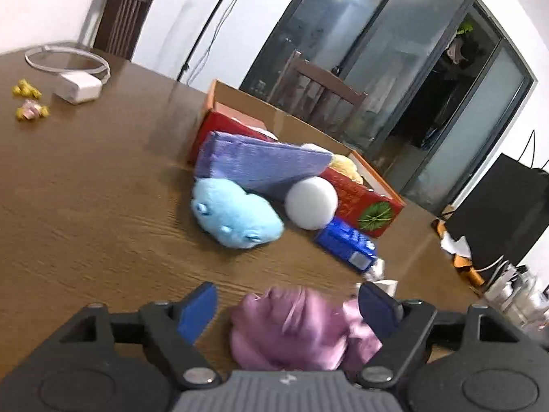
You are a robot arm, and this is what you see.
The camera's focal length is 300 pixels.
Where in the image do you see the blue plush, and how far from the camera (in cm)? 235,218, 25 cm
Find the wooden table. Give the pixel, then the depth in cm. 67,193, 20 cm
